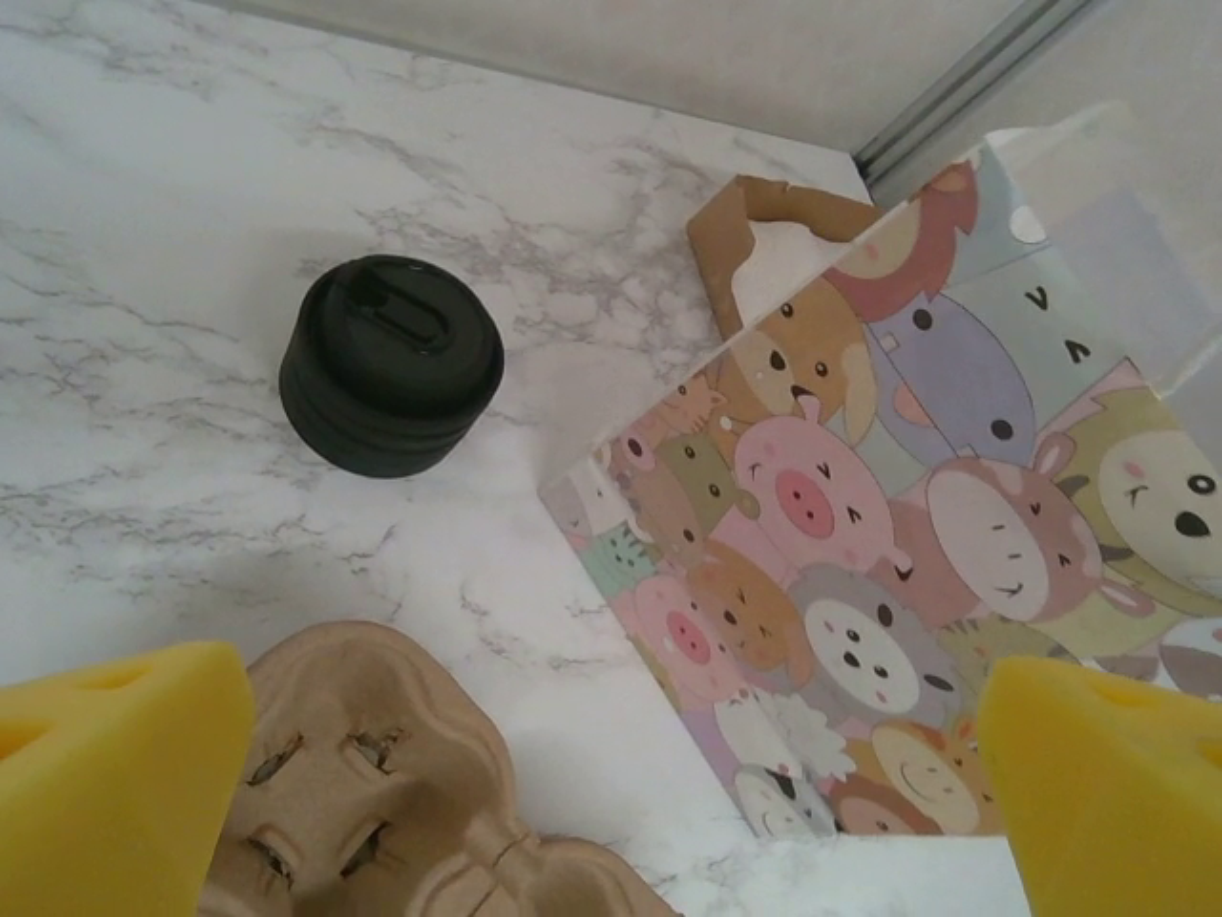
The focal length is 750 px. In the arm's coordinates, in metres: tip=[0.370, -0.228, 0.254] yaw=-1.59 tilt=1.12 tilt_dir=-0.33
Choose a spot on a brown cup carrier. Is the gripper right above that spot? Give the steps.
Brown cup carrier: at (365, 784)
Spot straight below the gripper: (281, 798)
Offset right in the image ≈ 0.029 m
Offset up in the image ≈ 0.007 m
Image right, in the arm's axes = (cos(yaw), sin(yaw)) = (cos(-1.59), sin(-1.59)) = (-0.019, -1.000)
Image up, in the arm's axes = (-sin(yaw), cos(yaw)) = (1.000, -0.019)
Move = offset right × image right + offset up × image up = 0.029 × (-0.019, -1.000) + 0.007 × (1.000, -0.019) = (0.006, -0.029) m
Goal = tip + move = (0.370, -0.228) + (0.006, -0.029) = (0.376, -0.257) m
Distance to move = √(0.006² + (-0.029)²) = 0.030 m
Lined up (within 0.02 m)? 0.030 ≥ 0.02, so no
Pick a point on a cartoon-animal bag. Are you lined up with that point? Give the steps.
Cartoon-animal bag: at (917, 554)
Spot straight below the gripper: (281, 798)
Offset right in the image ≈ 0.152 m
Offset up in the image ≈ 0.071 m
Image right, in the arm's axes = (cos(yaw), sin(yaw)) = (cos(-1.59), sin(-1.59)) = (-0.019, -1.000)
Image up, in the arm's axes = (-sin(yaw), cos(yaw)) = (1.000, -0.019)
Move = offset right × image right + offset up × image up = 0.152 × (-0.019, -1.000) + 0.071 × (1.000, -0.019) = (0.068, -0.153) m
Goal = tip + move = (0.370, -0.228) + (0.068, -0.153) = (0.438, -0.381) m
Distance to move = √(0.068² + (-0.153)²) = 0.167 m
Lined up (within 0.02 m)? 0.167 ≥ 0.02, so no
